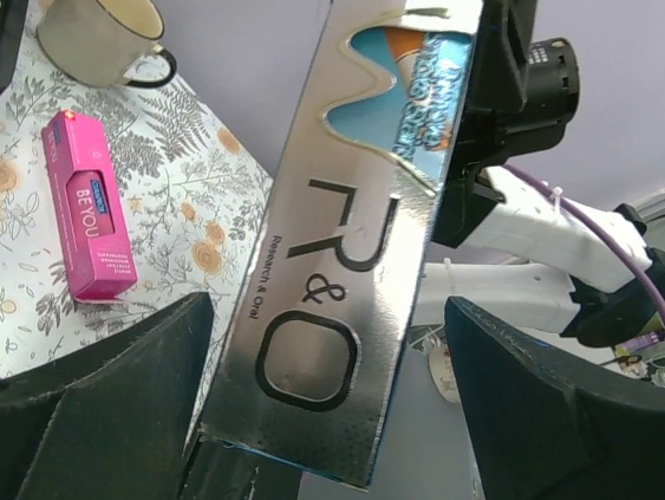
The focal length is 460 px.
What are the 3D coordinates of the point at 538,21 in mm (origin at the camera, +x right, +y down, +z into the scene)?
(256, -283, 570)

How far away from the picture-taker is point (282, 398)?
10.9 centimetres

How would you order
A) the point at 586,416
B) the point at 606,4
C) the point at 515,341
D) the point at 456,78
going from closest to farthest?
1. the point at 586,416
2. the point at 515,341
3. the point at 456,78
4. the point at 606,4

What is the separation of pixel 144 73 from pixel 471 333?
560 millimetres

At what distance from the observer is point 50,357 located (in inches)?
12.49

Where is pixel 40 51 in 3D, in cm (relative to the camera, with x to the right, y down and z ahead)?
(-28.1, -19.1, 43.9)

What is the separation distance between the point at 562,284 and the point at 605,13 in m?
0.350

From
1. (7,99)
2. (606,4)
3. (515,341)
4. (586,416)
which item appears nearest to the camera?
(586,416)

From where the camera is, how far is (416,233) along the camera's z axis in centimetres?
11.7

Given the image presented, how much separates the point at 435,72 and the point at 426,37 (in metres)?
0.012

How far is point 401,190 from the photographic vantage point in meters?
0.120

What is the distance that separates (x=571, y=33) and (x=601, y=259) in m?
0.327

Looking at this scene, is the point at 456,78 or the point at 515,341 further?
the point at 456,78

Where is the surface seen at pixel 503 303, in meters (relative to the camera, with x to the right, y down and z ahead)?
(0.169, 0.053, 0.457)

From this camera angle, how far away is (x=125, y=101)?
50.7 cm

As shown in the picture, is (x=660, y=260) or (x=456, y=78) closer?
(x=456, y=78)

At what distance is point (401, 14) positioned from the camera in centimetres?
13.5

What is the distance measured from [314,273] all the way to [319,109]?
48mm

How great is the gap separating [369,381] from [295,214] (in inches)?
1.85

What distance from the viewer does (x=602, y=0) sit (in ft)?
1.805

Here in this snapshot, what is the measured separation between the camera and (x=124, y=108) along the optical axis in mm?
500

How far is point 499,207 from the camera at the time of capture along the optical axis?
0.358 m

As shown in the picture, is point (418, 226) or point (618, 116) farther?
point (618, 116)
